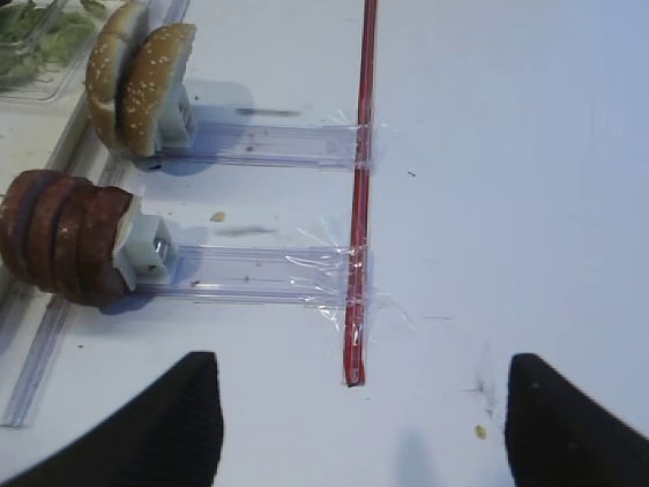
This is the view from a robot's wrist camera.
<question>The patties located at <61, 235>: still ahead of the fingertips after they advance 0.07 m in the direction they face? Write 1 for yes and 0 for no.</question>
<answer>1</answer>
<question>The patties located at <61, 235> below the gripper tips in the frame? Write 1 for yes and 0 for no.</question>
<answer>0.</answer>
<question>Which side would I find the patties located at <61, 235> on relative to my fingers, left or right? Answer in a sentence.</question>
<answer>For alignment with the patties located at <61, 235>, the direction of travel is left.</answer>
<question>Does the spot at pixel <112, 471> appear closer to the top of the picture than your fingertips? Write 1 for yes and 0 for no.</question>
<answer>0.</answer>
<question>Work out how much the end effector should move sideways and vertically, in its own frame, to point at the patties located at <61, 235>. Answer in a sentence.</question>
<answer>The in-plane displacement from the gripper axis to the patties located at <61, 235> amounts to 0.148 m to the left and 0.027 m down.</answer>
